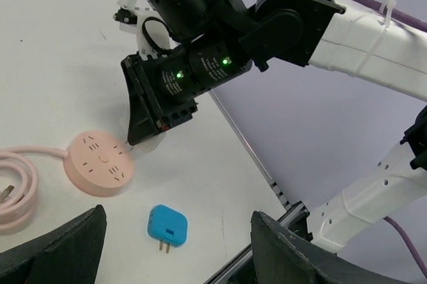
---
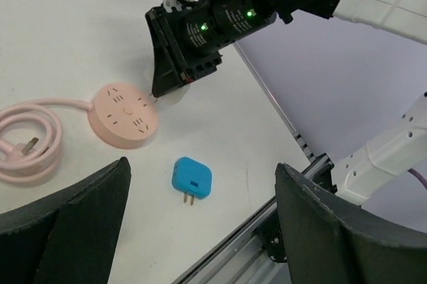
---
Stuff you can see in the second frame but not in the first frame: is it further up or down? down
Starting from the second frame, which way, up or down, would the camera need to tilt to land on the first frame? up
